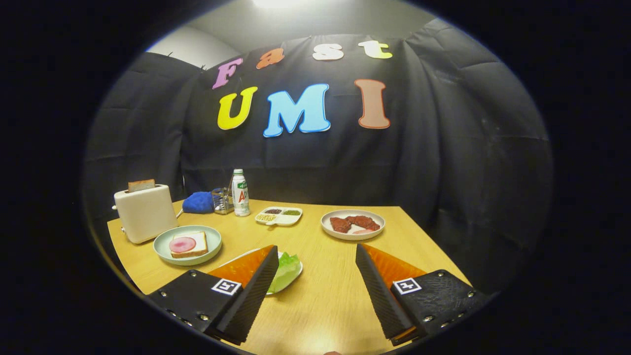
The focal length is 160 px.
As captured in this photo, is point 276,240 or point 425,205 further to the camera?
point 425,205

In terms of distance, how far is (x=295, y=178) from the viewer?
0.789 metres

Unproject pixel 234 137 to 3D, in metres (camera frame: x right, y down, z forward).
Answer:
(-0.518, -0.323, 0.841)

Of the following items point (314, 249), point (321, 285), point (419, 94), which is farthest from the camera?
point (419, 94)

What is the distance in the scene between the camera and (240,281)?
0.067 metres

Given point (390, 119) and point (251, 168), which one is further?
point (251, 168)

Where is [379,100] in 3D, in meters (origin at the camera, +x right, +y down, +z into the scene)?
(0.261, -0.420, 0.584)

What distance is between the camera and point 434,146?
0.516 metres

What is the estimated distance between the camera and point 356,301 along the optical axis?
178mm

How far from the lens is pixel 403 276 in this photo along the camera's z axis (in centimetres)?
7.1

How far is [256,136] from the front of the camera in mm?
805

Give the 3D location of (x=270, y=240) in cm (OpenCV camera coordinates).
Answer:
(-13.2, 17.4, 39.6)

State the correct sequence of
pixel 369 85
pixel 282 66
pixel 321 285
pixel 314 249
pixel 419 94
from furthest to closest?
pixel 282 66 > pixel 369 85 > pixel 419 94 > pixel 314 249 > pixel 321 285

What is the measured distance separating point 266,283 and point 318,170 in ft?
2.257

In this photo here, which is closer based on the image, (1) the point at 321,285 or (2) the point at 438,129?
(1) the point at 321,285

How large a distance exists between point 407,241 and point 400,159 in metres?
0.402

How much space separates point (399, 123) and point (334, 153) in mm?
325

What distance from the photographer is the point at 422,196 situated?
599mm

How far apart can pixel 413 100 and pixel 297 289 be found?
0.782m

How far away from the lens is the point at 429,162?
54.4 cm

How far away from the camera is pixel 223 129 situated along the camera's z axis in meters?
0.843

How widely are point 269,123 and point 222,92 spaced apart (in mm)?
596

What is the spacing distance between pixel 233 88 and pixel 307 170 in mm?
868
